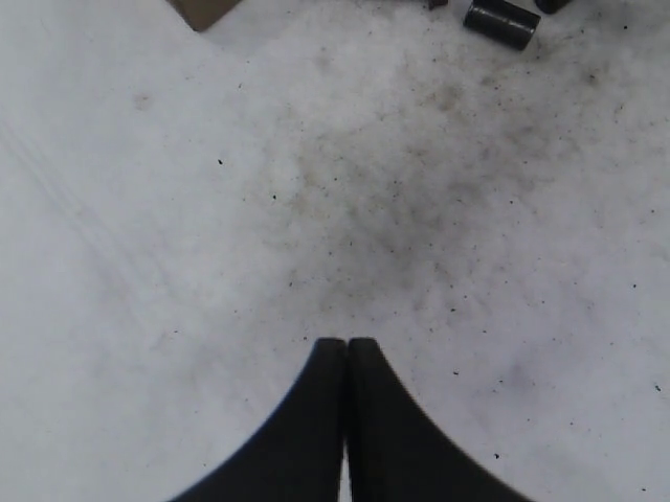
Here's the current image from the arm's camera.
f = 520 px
How far does the camera sit from the point at 123,93?

The point at 123,93 sits about 27.4 centimeters away.

The point at 27,86 is how far from the camera?

Roughly 27.8 centimeters from the viewpoint.

What's the depth to the point at 519,170?

Approximately 25.5 centimeters.

Depth of the point at 367,327 from the viewer?

I'd estimate 24.8 centimeters.

Depth estimate for the point at 80,387, please.

The camera is 25.2 centimeters from the point at 80,387.

Tell me the distance from the camera to the point at 456,294.

Estimated at 24.8 centimeters.

